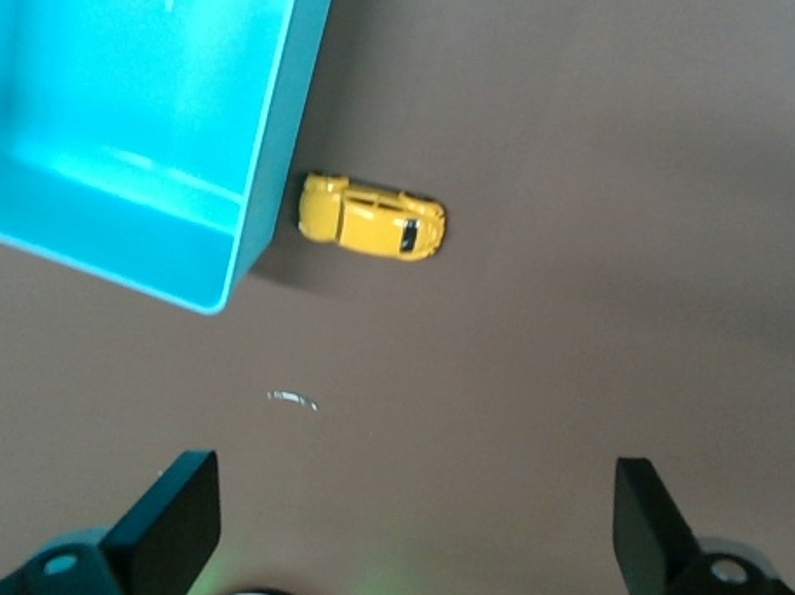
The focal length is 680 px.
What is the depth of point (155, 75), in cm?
48.6
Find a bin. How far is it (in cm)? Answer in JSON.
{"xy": [308, 42], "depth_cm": 42.5}
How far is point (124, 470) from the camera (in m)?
0.608
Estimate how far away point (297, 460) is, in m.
0.584
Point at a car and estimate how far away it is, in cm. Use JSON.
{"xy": [372, 215], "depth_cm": 47.2}
